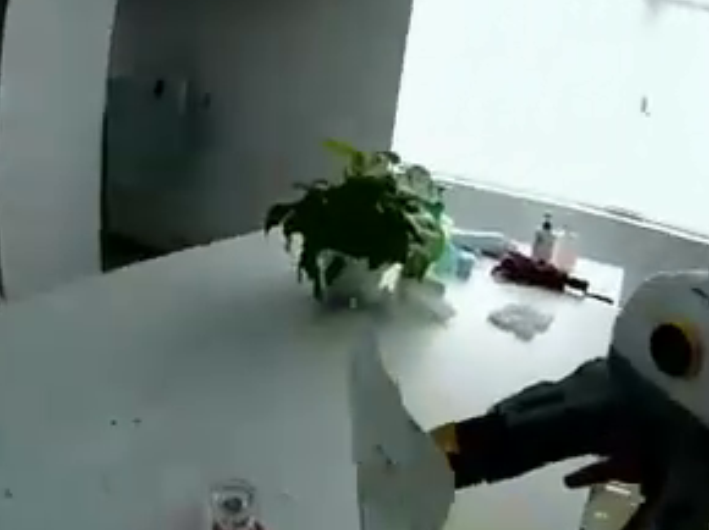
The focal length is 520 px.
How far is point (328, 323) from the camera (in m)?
1.041
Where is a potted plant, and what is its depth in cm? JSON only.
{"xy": [372, 223], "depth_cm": 105.1}
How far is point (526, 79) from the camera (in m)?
2.279
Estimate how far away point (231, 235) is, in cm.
308.6
